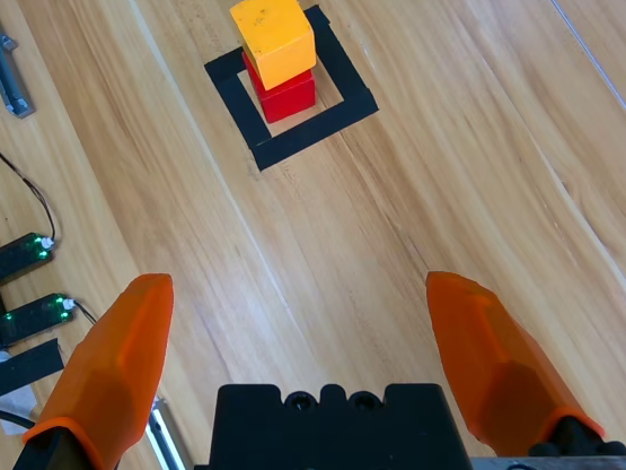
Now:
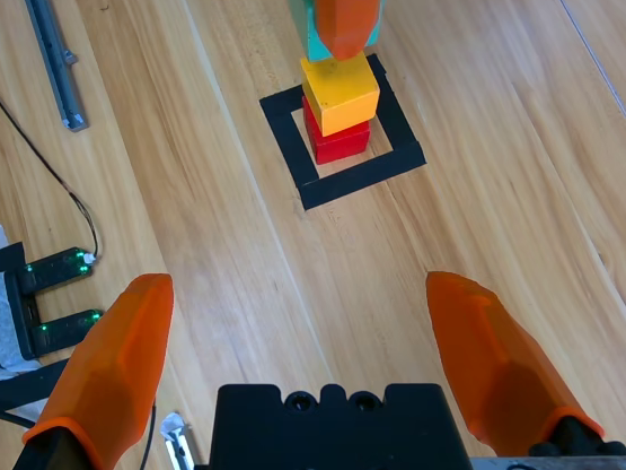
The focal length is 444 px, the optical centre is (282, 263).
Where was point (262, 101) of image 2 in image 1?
[207, 65]
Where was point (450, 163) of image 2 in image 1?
[403, 106]
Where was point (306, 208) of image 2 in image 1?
[261, 168]
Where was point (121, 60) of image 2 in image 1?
[61, 40]
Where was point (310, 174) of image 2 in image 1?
[262, 134]
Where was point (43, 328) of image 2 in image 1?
[8, 317]
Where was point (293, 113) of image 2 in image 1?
[240, 74]
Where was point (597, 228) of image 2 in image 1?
[558, 156]
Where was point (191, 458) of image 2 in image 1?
[168, 433]
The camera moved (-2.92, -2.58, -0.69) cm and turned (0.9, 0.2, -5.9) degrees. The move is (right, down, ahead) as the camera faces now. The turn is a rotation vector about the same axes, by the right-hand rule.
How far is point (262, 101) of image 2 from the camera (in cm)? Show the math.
Match in image 1: (207, 65)
Lens distortion: small
Corrected for the turn = (207, 65) rotated by (-0.9, -0.2, 5.9) degrees = (226, 67)
Shift in x = 226 − 262 = -36 px
Pixels from centre = 226 − 282 = -56 px
Depth = (focal length × move right − pixels from centre × move ahead) / shift = (444 × (-2.92) − (-56) × (-0.69)) / (-36) = (-1296.48 − 38.64) / (-36) = -1335.12 / (-36) = 37.1 cm
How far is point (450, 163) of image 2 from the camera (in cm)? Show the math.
Match in image 1: (403, 106)
Lens distortion: small
Corrected for the turn = (403, 106) rotated by (-0.9, -0.2, 5.9) degrees = (416, 127)
Shift in y = 127 − 163 = -36 px
Pixels from centre = 127 − 263 = -136 px
Depth = (focal length × move down − pixels from centre × move ahead) / shift = (444 × (-2.58) − (-136) × (-0.69)) / (-36) = (-1145.52 − 93.84) / (-36) = -1239.36 / (-36) = 34.4 cm
